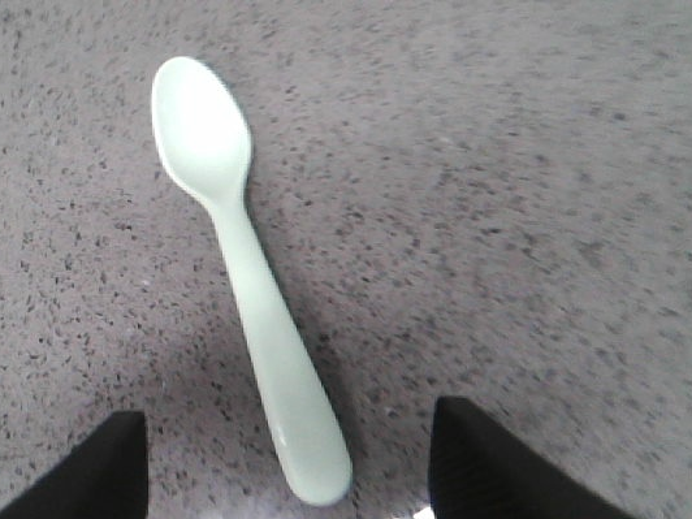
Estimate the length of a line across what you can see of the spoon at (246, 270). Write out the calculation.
Physical size ~ 16.6 cm
Edge pixels: (175, 57), (325, 505)
Size in the image = sqrt((325 - 175)**2 + (505 - 57)**2) = 472 px
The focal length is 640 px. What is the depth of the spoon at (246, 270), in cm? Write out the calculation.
Depth = focal length * physical size / size in the image = 640 * 16.6 / 472 = 22.5 cm
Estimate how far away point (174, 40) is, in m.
0.251
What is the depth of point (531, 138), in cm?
23.4
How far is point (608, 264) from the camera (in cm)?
22.4
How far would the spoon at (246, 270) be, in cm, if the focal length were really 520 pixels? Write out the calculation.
Depth = focal length * physical size / size in the image = 520 * 16.6 / 472 = 18.3 cm
